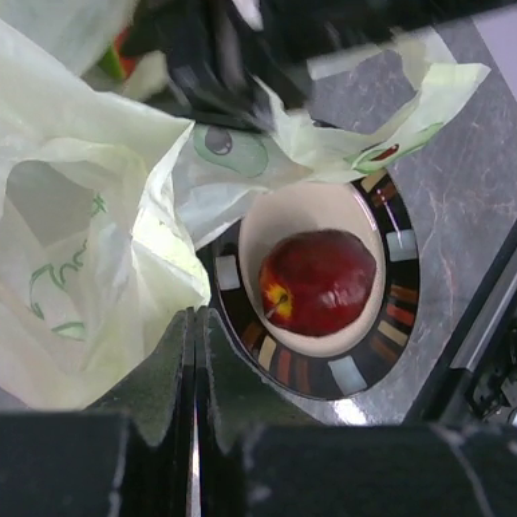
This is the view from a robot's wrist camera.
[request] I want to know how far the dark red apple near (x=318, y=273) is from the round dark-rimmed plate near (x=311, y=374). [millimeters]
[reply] 92 millimetres
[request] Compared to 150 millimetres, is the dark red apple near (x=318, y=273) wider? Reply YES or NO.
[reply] NO
